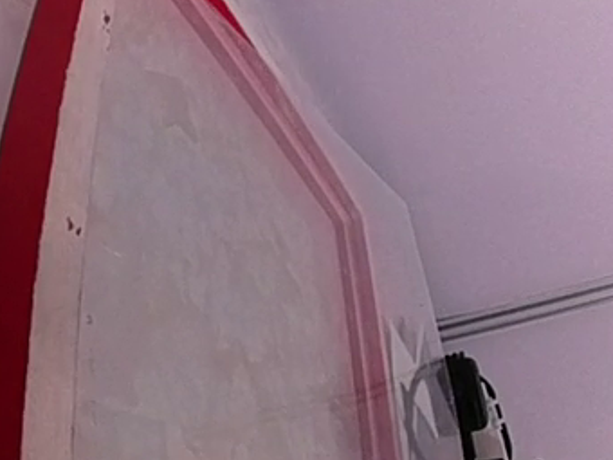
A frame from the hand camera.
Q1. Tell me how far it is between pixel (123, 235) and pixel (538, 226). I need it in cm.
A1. around 70.6 cm

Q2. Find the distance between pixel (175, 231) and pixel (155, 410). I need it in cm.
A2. around 7.1 cm

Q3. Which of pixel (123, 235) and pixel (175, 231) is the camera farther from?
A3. pixel (175, 231)

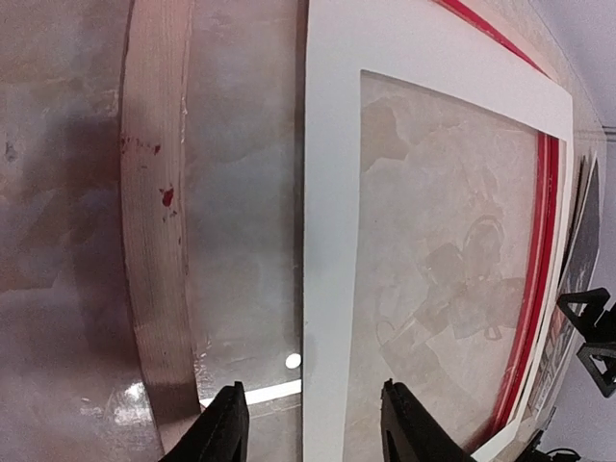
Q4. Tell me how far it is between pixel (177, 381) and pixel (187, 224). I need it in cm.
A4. around 4.8 cm

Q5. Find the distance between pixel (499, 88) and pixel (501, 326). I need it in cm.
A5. around 19.5 cm

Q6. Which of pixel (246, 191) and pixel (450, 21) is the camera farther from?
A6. pixel (450, 21)

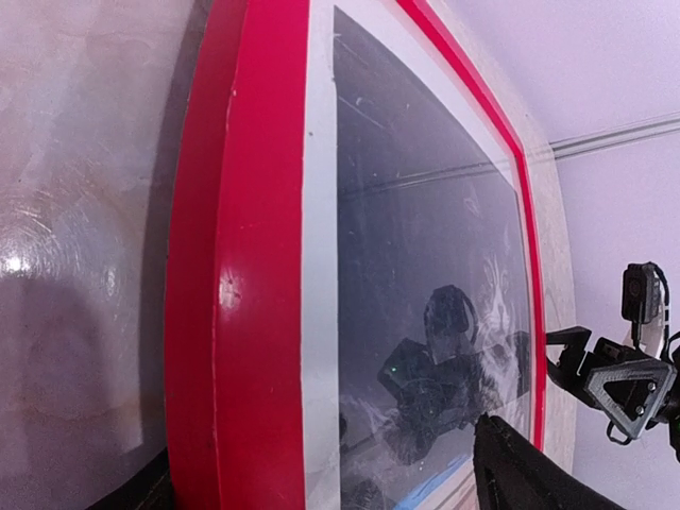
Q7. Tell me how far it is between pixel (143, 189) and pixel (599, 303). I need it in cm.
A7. around 76.9 cm

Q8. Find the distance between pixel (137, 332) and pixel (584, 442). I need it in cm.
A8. around 80.1 cm

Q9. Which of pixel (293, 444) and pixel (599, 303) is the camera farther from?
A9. pixel (599, 303)

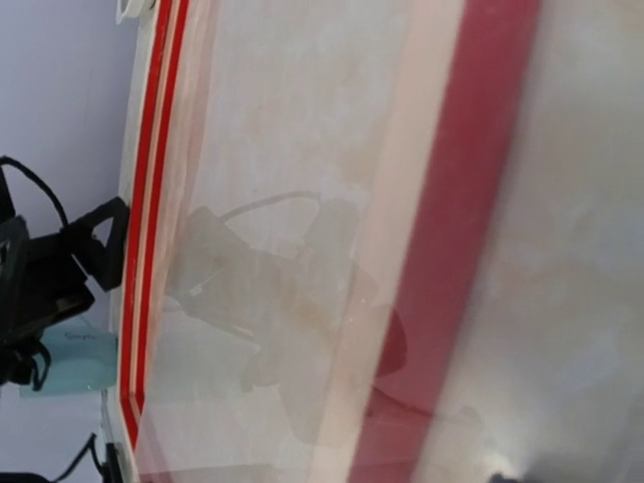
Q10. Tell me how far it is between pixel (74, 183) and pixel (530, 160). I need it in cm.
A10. around 62.5 cm

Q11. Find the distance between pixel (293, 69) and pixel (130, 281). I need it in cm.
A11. around 26.8 cm

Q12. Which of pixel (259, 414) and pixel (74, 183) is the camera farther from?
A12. pixel (74, 183)

